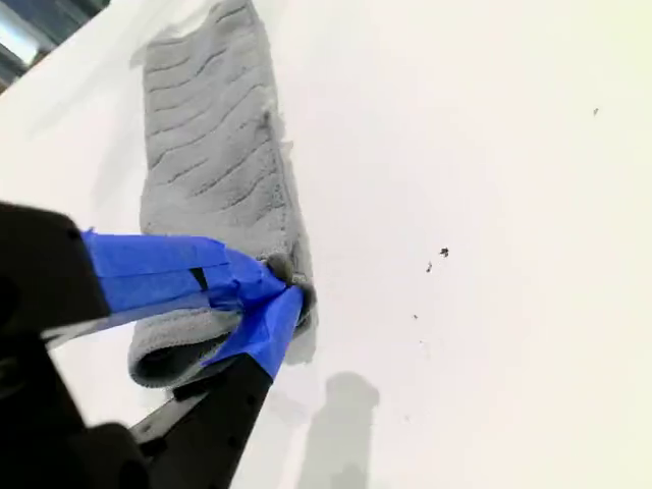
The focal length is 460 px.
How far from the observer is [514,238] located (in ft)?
0.545
